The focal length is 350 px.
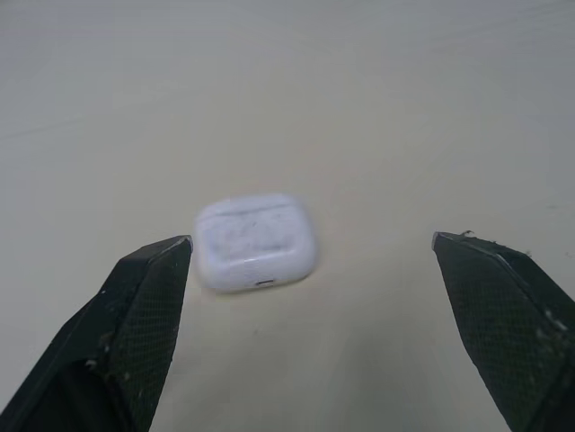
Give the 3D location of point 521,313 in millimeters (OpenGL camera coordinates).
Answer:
(43, -18, -65)

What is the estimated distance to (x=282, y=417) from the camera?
9.2 cm

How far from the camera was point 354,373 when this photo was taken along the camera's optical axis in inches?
4.20

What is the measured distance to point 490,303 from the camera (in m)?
0.07

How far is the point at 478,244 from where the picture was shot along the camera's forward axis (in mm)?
82

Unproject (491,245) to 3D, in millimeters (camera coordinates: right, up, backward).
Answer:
(47, -7, -81)

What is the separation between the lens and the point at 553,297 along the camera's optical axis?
63 mm

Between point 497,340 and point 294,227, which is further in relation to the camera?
point 294,227

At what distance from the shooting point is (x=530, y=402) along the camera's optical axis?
6.2cm

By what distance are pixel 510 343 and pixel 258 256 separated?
93mm

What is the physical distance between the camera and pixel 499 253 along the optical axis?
7.5 centimetres

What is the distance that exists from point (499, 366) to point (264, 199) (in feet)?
0.37

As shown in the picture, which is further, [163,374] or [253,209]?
[253,209]

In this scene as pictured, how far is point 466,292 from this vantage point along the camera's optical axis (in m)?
0.08

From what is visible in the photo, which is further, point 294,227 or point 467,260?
point 294,227

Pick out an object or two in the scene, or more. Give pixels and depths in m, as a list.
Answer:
- small white rounded case (255,241): 0.146 m

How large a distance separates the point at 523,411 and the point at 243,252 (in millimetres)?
102
